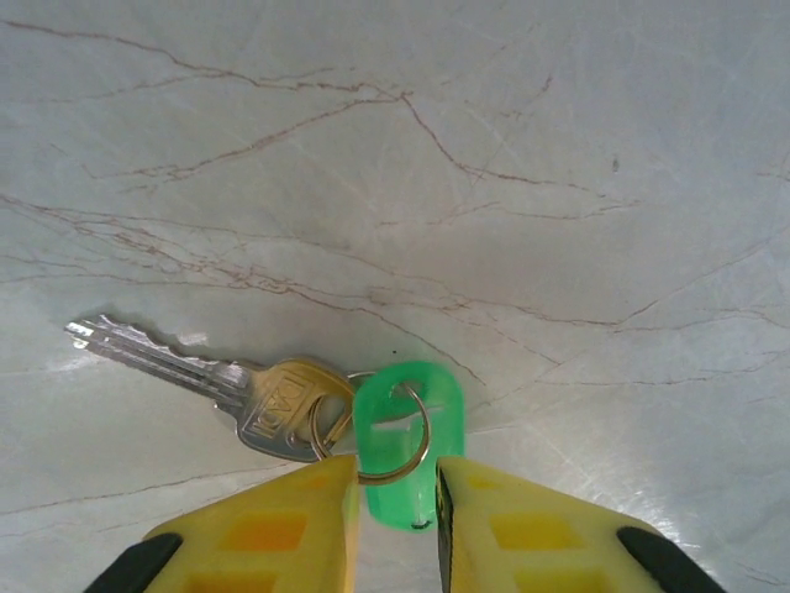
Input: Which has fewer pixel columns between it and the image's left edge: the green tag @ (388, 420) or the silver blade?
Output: the silver blade
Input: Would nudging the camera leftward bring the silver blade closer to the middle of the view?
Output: yes
